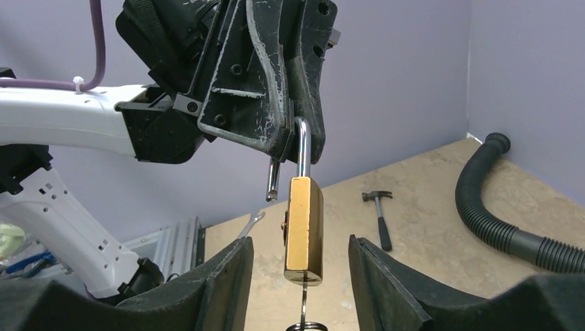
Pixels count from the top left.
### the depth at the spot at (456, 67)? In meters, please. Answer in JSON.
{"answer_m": 0.748}

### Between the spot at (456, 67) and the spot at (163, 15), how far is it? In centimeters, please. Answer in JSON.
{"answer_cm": 70.9}

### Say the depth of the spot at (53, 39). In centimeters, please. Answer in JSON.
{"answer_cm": 56.3}

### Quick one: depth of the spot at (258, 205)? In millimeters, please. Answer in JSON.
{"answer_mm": 839}

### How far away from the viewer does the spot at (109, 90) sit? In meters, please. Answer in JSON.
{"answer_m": 0.329}

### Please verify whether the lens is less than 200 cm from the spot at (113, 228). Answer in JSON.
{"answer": true}

